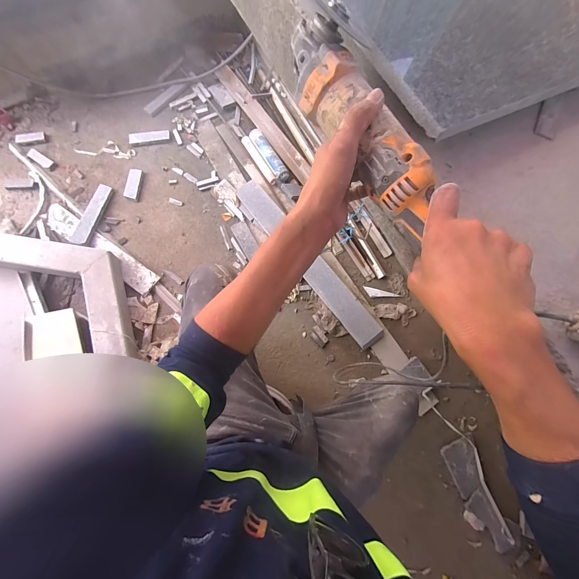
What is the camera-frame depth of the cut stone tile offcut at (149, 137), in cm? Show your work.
Edges: (128, 140), (170, 135)
Actual size across the view: about 18.1 cm
Size in pixels = sqrt((170 - 128)^2 + (140 - 135)^2) = 42 px
Focal length: about 280 px
Distance from the camera = focal length * actual size / size in pixels = 280 * 18.1 / 42 = 120.7 cm
